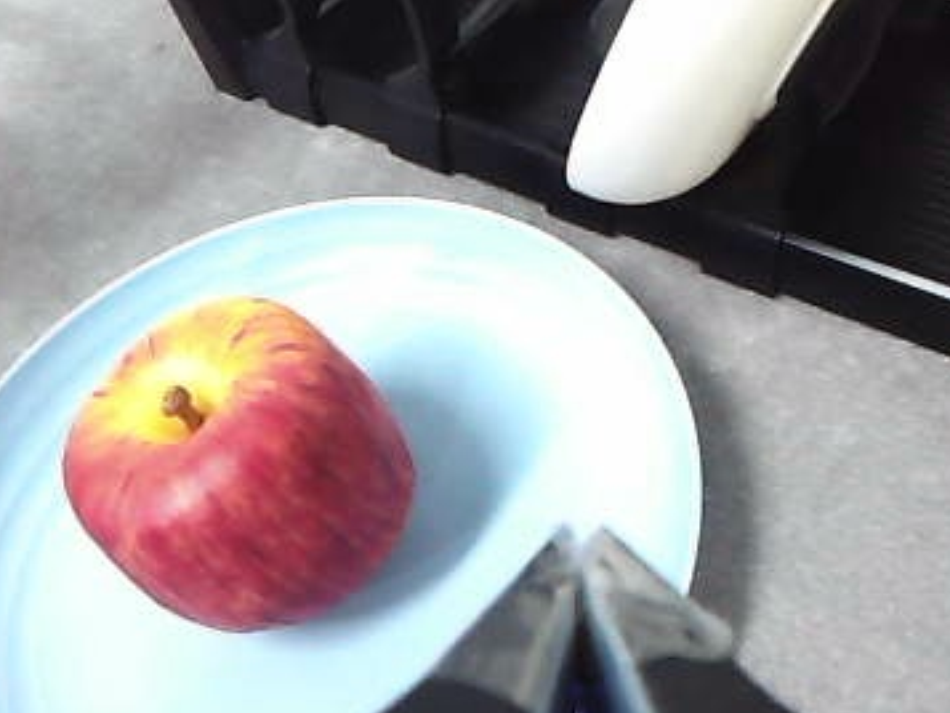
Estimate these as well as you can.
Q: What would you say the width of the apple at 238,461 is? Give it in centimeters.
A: 7.4 centimeters
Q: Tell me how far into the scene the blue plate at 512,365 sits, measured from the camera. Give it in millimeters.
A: 329 millimeters
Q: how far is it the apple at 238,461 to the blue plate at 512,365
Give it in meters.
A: 0.100 meters
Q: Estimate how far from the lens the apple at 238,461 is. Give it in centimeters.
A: 24.4 centimeters
